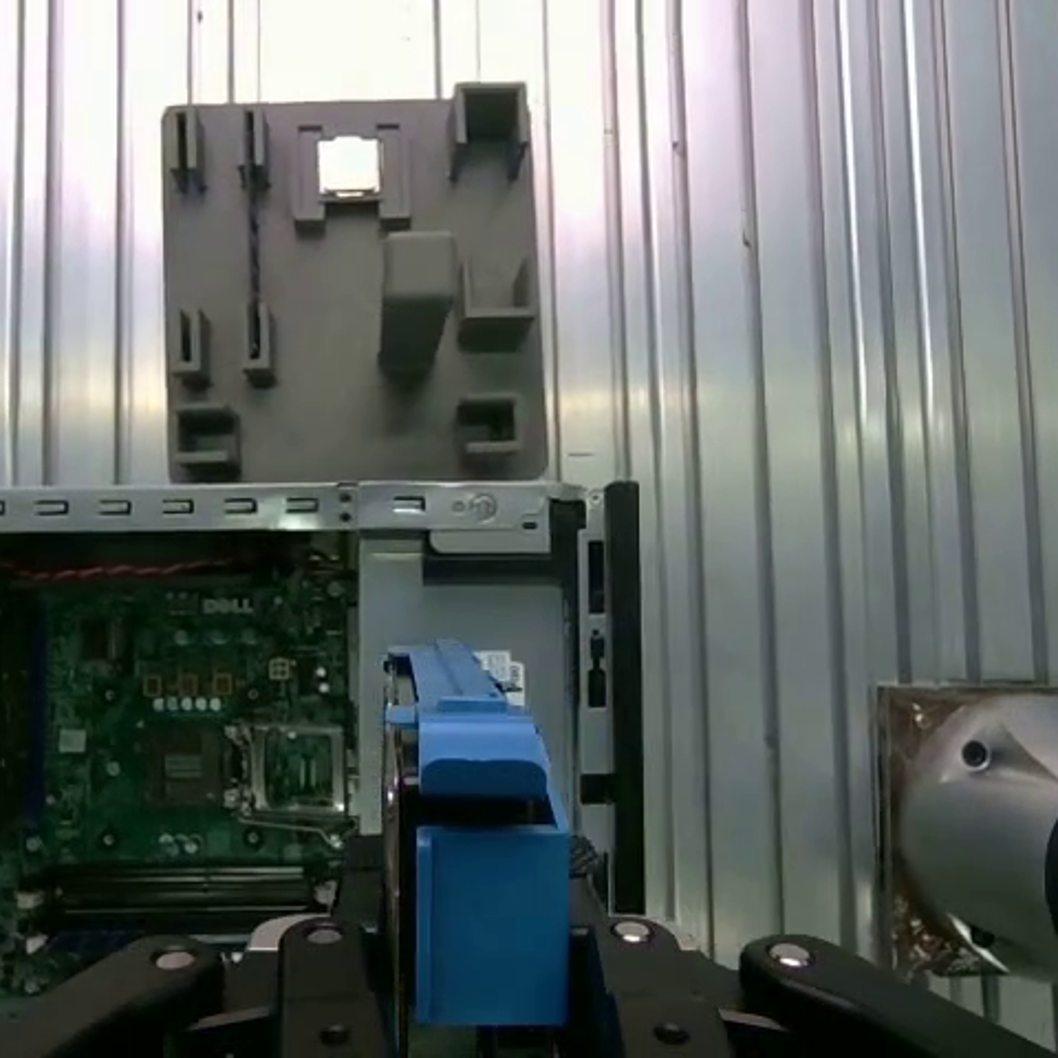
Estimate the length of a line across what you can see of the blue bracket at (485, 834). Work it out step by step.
True size ≈ 2.1 cm
Opposite edges: (414, 842), (566, 826)
Size in pixels = √((566 - 414)² + (842 - 826)²) = 153 px
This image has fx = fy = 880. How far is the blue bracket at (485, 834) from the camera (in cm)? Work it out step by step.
Depth = focal length · true size / size in pixels = 880 · 2.1 / 153 = 12.1 cm
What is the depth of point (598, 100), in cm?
50.6
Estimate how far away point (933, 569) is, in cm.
49.4
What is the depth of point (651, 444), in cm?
49.4
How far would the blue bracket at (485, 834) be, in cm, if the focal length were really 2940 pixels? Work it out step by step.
Depth = focal length · true size / size in pixels = 2940 · 2.1 / 153 = 40.4 cm
